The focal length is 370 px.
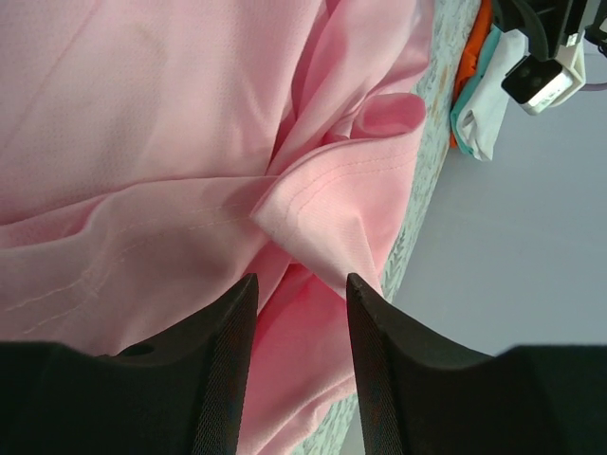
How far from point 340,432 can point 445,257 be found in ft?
1.158

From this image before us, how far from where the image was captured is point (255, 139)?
15.5 cm

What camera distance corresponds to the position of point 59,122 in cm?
9.8

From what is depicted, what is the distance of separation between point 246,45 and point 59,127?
0.073 m

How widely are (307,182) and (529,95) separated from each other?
284 mm

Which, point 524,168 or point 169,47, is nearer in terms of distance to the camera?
point 169,47

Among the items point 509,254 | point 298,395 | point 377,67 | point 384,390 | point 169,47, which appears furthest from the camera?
point 509,254

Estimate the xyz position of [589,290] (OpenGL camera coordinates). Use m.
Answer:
(0.462, -0.095, -0.596)

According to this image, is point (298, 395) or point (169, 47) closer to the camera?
point (169, 47)

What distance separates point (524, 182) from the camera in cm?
68.8

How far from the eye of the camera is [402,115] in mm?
186

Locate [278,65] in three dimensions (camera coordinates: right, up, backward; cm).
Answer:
(-1.0, 6.3, -14.1)

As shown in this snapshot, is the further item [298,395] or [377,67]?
[377,67]

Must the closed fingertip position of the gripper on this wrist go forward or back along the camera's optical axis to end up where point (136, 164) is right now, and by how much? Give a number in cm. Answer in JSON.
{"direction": "back", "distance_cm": 2.7}

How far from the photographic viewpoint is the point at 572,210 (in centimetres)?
64.5

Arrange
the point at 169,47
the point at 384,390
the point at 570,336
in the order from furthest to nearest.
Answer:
the point at 570,336 → the point at 169,47 → the point at 384,390

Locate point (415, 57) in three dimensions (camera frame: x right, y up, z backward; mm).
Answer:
(93, 145, -307)

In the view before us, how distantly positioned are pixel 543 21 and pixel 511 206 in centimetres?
47.3

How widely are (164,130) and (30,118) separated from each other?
0.139 feet

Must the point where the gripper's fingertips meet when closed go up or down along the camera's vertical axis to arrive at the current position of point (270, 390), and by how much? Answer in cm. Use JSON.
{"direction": "down", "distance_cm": 5.0}

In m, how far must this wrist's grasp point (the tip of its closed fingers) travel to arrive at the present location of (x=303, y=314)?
0.039

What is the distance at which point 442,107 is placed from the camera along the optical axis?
56.2 cm

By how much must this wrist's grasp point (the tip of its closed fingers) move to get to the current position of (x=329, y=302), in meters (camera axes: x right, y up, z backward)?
(0.014, -0.016, -0.034)

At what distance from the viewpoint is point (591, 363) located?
0.106ft

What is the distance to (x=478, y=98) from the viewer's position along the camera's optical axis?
0.565m

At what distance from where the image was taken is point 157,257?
0.420 ft

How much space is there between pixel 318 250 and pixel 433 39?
361mm
